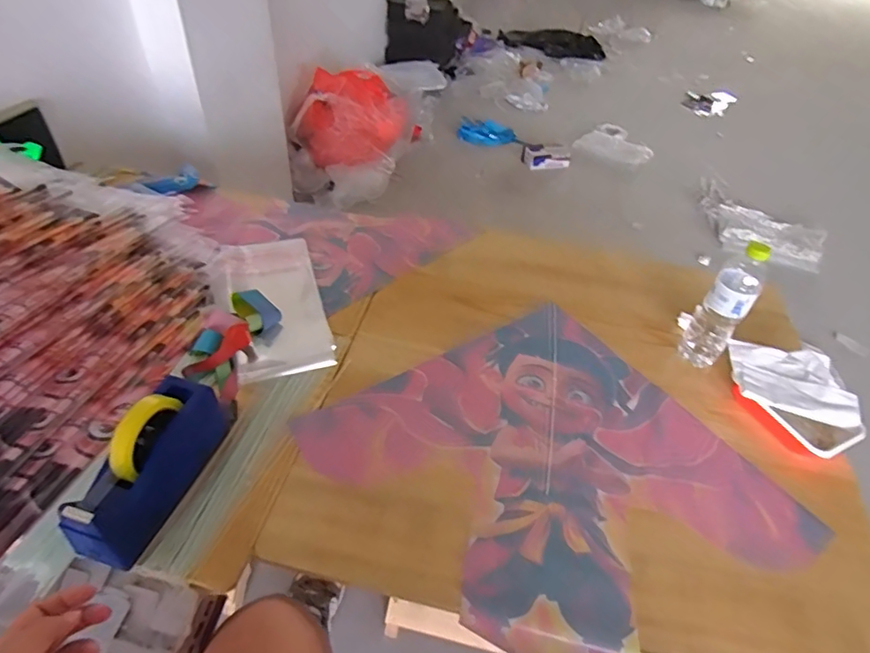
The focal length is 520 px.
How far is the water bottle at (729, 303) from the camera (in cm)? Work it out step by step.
Edge pixels: (765, 243), (690, 363)
Physical size ≈ 22.8 cm
Apparent size = √((765 - 690)² + (363 - 243)²) = 142 px
Distance = focal length · physical size / apparent size = 520 · 22.8 / 142 = 83.5 cm
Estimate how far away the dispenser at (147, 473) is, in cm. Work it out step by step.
Edge pixels: (204, 384), (83, 556)
Physical size ≈ 25.8 cm
Apparent size = √((204 - 83)² + (556 - 384)²) = 210 px
Distance = focal length · physical size / apparent size = 520 · 25.8 / 210 = 63.9 cm
